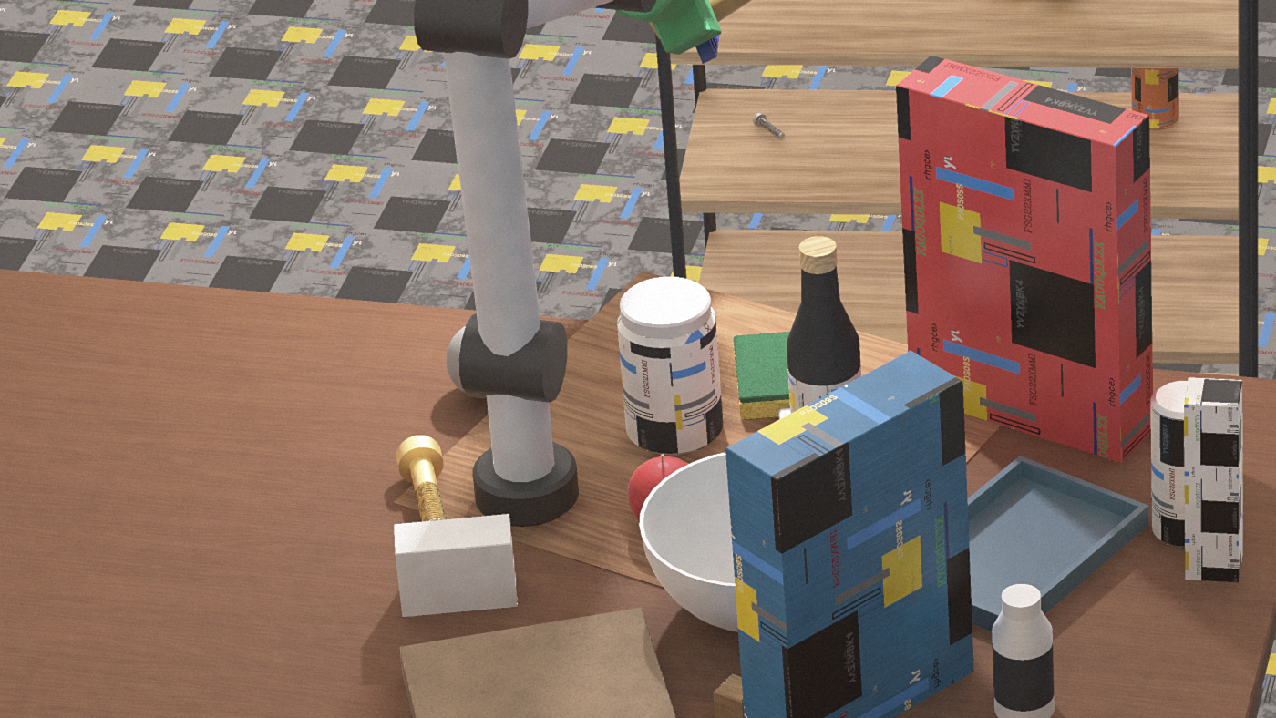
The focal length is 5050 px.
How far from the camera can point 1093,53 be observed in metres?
5.414

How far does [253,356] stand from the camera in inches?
174.13

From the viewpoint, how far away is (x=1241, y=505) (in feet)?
13.271

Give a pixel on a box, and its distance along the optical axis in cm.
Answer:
[455,565], 406.3 cm

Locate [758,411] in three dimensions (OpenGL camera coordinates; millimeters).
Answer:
(102, -44, -4281)

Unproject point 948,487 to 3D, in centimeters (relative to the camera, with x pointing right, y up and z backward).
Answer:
(23.8, -9.9, -386.3)

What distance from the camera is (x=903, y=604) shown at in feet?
12.748

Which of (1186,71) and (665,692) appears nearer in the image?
(665,692)

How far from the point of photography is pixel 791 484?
147.36 inches

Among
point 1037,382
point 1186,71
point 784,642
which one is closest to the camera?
point 784,642

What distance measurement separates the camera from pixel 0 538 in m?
4.220

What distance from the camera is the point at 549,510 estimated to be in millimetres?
4172

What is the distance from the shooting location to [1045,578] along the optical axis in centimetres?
406.9

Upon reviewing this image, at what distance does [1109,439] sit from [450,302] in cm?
208.3

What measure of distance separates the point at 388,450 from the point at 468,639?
322 mm

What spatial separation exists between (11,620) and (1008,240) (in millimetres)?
874

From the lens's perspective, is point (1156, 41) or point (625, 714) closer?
point (625, 714)

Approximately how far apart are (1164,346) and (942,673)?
1.723m
